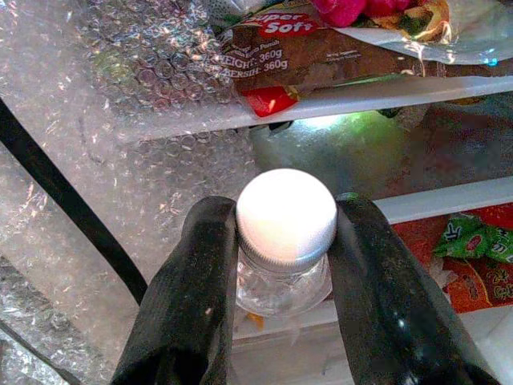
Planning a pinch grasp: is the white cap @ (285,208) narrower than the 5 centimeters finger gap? Yes.
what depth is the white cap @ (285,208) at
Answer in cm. 8.8 centimeters.
